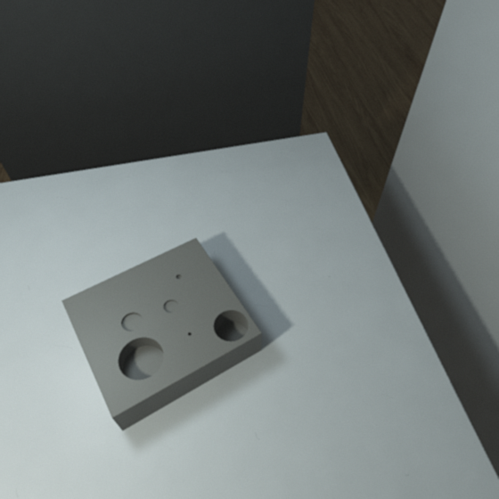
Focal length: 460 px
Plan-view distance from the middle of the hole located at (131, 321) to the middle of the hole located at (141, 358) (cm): 5.1cm
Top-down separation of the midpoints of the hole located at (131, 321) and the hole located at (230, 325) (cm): 12.3cm
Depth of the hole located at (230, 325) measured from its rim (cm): 3.2cm
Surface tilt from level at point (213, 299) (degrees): 0°
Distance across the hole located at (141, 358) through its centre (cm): 5.3cm
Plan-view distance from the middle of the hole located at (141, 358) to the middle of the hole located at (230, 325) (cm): 11.3cm
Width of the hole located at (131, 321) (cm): 2.6cm
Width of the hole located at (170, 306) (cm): 1.9cm
